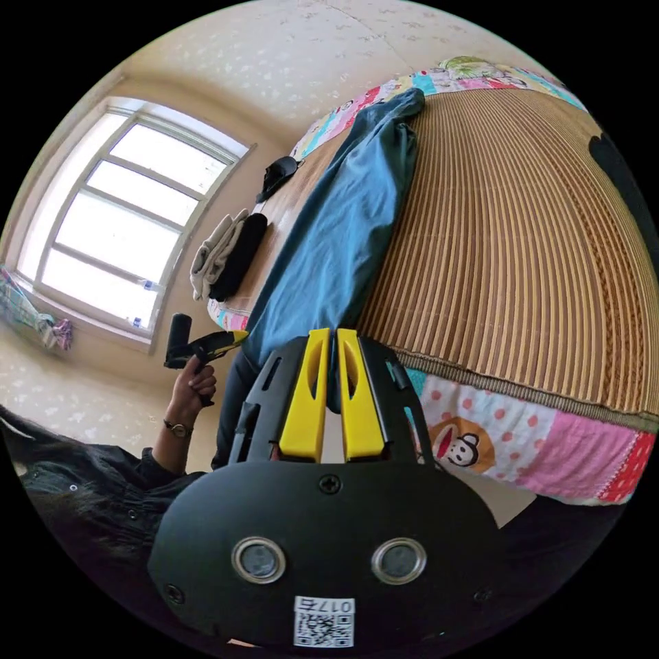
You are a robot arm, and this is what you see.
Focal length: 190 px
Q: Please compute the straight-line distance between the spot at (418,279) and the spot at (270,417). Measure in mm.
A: 177mm.
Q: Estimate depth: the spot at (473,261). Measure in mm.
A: 142mm.
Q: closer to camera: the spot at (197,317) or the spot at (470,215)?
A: The spot at (470,215).
